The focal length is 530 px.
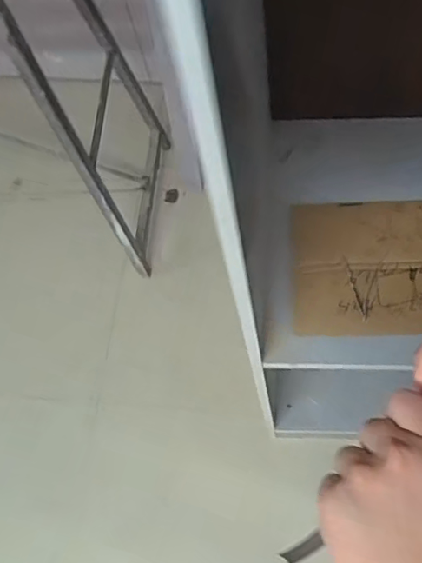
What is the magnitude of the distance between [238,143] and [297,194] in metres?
0.14

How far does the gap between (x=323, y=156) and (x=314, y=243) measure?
209 mm

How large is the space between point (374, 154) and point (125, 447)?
1.03 m

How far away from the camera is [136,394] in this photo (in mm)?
1544

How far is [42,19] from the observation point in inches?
81.77

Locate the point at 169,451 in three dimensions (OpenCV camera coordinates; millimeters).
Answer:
(-119, 489, 1511)

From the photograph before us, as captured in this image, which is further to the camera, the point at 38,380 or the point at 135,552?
the point at 38,380

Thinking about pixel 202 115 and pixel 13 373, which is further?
pixel 13 373

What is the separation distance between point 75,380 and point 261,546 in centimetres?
70.8

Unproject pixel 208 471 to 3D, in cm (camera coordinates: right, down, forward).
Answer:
(-0.8, 54.5, 149.1)

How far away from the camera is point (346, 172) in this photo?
103.6 centimetres

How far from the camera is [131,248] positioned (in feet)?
5.09

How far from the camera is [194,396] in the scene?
60.32 inches

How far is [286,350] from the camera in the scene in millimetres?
838

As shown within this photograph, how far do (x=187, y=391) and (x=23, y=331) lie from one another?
0.55 metres

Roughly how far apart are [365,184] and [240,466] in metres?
0.87

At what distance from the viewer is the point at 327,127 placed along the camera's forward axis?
1.04 meters

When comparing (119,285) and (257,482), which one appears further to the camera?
(119,285)

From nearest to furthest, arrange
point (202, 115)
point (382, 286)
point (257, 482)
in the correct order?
point (202, 115) → point (382, 286) → point (257, 482)

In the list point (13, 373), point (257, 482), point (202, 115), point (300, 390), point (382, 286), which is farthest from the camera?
point (13, 373)

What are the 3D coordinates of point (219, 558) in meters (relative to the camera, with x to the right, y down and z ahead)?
(0.020, 0.764, 1.403)

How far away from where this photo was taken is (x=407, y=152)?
101.7 centimetres

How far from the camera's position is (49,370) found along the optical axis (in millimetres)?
1597
